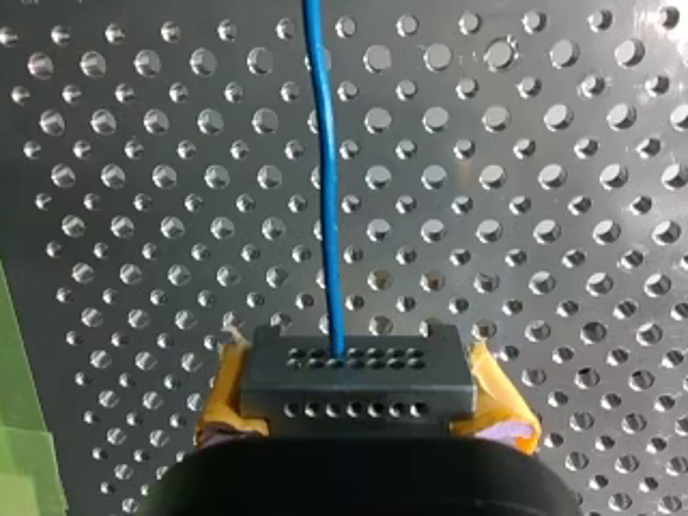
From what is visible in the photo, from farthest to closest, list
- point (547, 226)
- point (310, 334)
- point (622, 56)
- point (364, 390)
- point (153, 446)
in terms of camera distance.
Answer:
point (153, 446)
point (310, 334)
point (547, 226)
point (622, 56)
point (364, 390)

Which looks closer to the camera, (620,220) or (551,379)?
(620,220)

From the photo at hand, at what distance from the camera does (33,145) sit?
0.811ft

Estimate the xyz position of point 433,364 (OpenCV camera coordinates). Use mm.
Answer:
(16, 19, 113)

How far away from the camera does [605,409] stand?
10.09 inches

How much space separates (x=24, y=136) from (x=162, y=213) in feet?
0.188

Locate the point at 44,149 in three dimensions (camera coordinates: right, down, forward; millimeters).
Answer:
(-113, -41, 246)

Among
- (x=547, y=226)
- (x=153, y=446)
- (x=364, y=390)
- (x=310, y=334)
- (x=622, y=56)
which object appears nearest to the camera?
(x=364, y=390)

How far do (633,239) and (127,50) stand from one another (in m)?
0.189

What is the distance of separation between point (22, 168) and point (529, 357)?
8.21 inches

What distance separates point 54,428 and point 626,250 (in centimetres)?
25.5

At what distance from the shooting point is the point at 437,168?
23.2 cm

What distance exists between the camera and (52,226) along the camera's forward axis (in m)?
0.257

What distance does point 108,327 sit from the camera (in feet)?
0.892

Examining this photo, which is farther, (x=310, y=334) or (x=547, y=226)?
(x=310, y=334)

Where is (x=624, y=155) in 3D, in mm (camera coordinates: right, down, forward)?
(94, -34, 220)

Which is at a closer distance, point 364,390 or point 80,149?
point 364,390

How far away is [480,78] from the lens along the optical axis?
0.216 m

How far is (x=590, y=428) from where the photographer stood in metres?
0.261

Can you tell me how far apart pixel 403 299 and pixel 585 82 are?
0.100m

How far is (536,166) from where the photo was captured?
0.735 ft

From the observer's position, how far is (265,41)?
8.70 inches

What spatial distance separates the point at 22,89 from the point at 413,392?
20.1 cm
